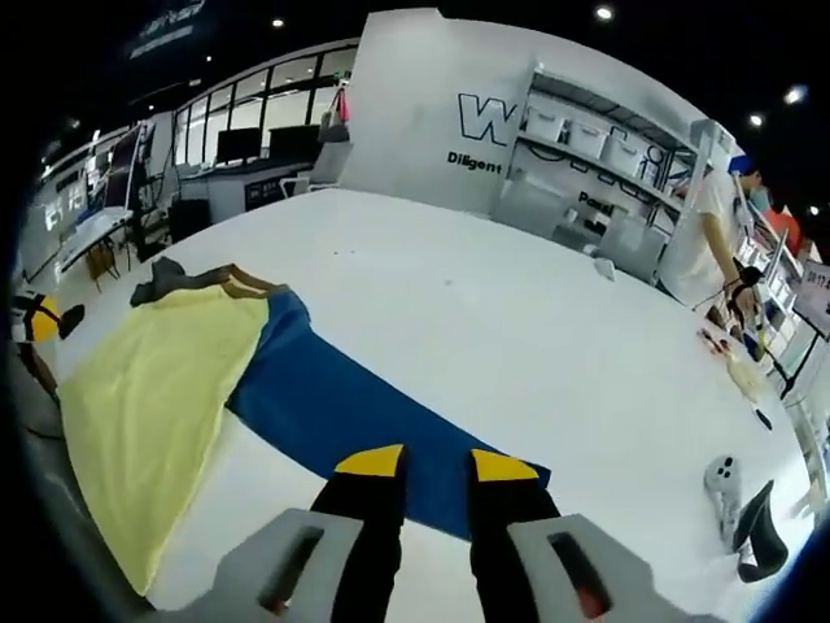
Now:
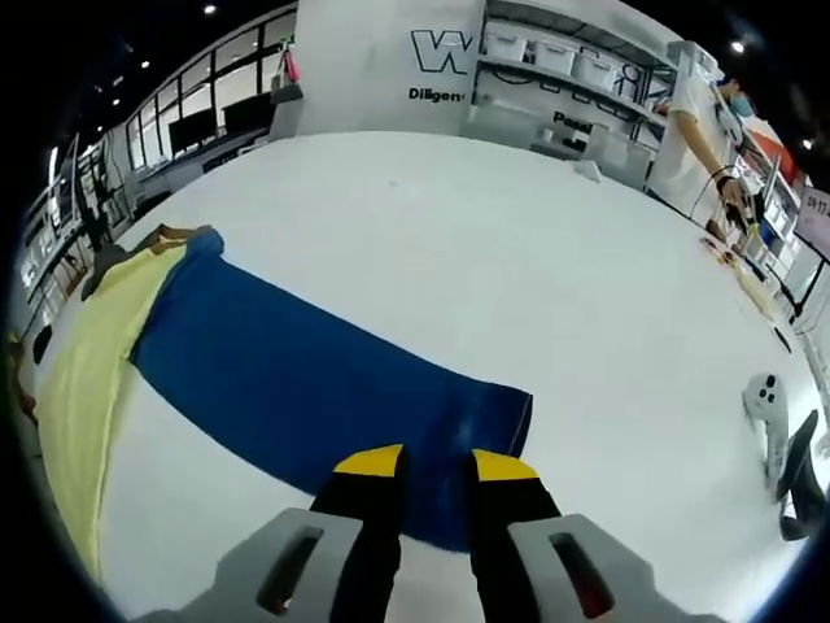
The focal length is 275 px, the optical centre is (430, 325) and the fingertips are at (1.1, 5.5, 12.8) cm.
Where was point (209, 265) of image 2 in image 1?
[299, 334]
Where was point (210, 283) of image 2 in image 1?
[301, 351]
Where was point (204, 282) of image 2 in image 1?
[295, 348]
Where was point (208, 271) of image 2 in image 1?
[298, 339]
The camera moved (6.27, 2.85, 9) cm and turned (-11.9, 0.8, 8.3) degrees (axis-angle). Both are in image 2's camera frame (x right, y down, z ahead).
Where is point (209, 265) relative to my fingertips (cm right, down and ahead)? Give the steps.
Same point in image 1: (299, 334)
Lens distortion: too large to triangulate
Depth ≈ 20.0 cm
Right of the camera ≈ -21.8 cm
Down from the camera ≈ -5.9 cm
From the fingertips = (right, down, depth) − fingertips = (-21.8, -5.9, 20.0) − (1.1, 5.5, 12.8) = (-22.9, -11.4, 7.2) cm
Between the fingers? no
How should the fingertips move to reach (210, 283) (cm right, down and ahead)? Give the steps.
Same point in image 1: (301, 351)
Lens distortion: too large to triangulate
Depth ≈ 18.4 cm
Right of the camera ≈ -19.6 cm
Down from the camera ≈ -3.7 cm
From the fingertips = (right, down, depth) − fingertips = (-19.6, -3.7, 18.4) − (1.1, 5.5, 12.8) = (-20.7, -9.2, 5.6) cm
Between the fingers? no
